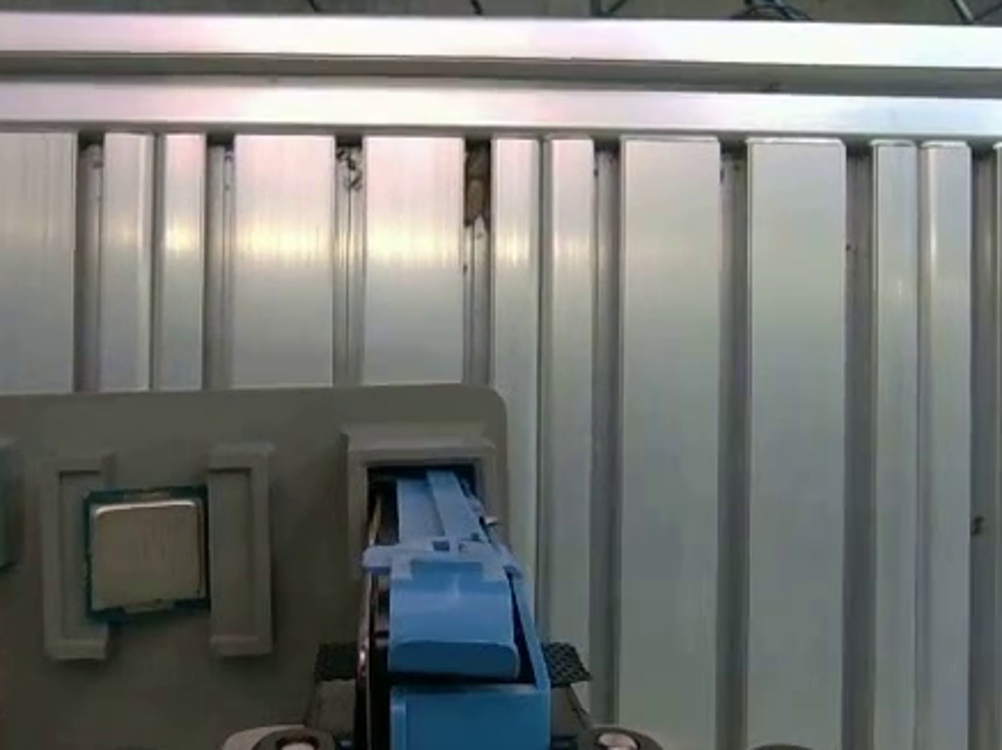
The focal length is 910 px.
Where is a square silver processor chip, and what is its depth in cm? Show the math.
Pixel: (145, 540)
Edge pixels: (146, 494), (146, 611)
Span in the image = 611 − 494 = 117 px
Physical span ≈ 3.4 cm
Depth = focal length × physical span / span in the image = 910 × 3.4 / 117 = 26.4 cm
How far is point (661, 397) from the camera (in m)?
0.28
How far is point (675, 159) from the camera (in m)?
0.28
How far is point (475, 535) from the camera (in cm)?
16.9
